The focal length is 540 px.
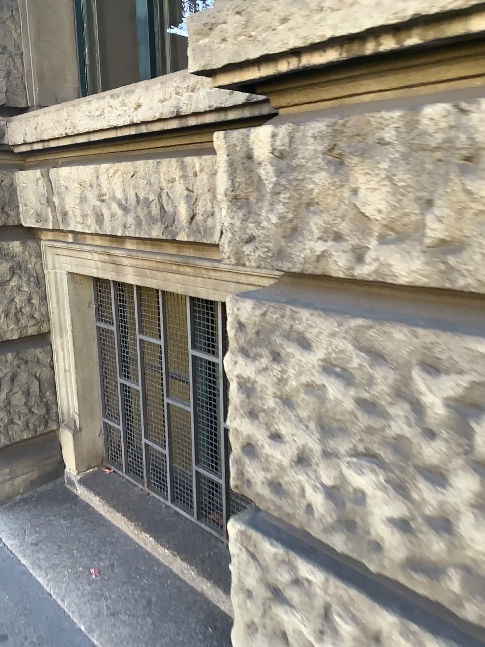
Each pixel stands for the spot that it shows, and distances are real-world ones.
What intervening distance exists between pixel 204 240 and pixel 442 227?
964 millimetres

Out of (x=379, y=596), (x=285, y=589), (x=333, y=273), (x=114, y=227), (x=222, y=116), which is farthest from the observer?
(x=114, y=227)

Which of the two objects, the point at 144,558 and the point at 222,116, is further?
the point at 144,558

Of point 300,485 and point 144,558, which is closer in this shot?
point 300,485

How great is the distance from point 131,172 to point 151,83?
29cm

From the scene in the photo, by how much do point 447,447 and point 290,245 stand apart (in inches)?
16.3

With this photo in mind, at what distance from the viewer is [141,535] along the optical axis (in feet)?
7.31

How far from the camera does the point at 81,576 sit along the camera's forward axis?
2062 millimetres

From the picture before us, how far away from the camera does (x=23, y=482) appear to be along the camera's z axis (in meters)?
2.63

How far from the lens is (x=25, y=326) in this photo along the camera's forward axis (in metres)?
2.54

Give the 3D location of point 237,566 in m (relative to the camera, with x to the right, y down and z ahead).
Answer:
(-0.01, 0.57, 1.23)

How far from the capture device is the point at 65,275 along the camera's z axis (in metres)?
2.44

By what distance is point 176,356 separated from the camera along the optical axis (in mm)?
2160

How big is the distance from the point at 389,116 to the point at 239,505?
5.20 ft

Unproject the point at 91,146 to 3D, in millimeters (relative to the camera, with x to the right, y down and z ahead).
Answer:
(-576, -650, 2057)

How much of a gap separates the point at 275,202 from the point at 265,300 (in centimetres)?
18

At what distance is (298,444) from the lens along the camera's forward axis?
100 cm

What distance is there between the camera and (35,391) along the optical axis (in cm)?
262

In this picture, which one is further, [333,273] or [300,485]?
[300,485]

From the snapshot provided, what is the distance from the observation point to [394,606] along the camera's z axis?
0.93 m

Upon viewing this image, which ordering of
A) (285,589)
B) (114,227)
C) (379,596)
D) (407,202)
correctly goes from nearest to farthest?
(407,202)
(379,596)
(285,589)
(114,227)

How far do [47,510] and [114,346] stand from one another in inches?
31.9

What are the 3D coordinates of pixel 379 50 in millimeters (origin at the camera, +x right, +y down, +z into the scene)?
(187, -362, 731)
